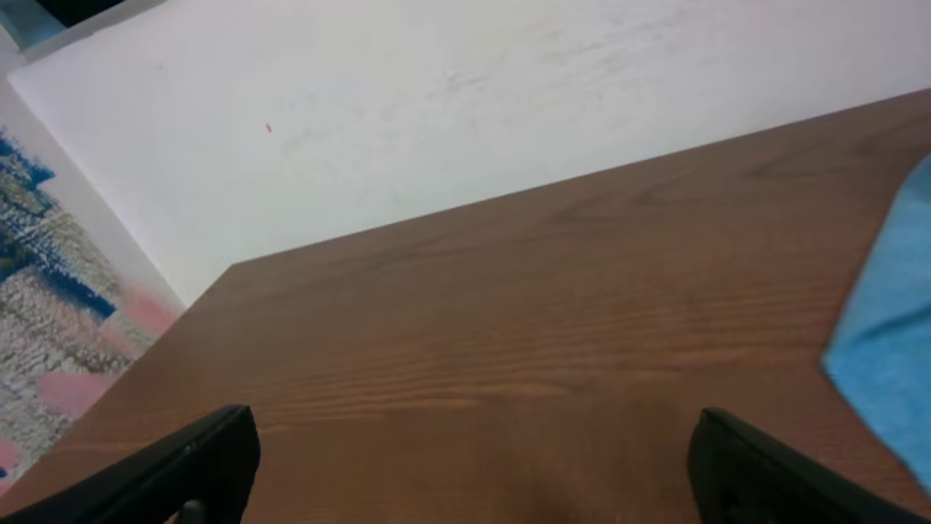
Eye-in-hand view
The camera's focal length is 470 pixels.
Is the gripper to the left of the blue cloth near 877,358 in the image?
Yes.
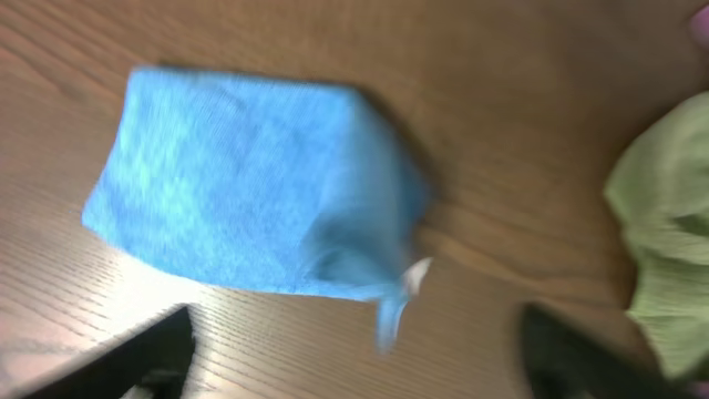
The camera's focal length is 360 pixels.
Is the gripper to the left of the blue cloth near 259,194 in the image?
No.
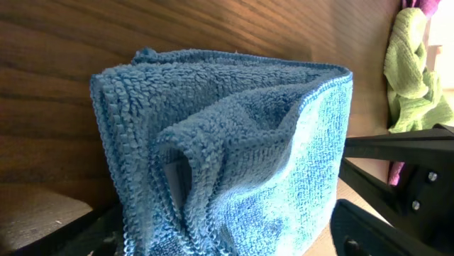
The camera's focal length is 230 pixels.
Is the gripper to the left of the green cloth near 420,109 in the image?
Yes.
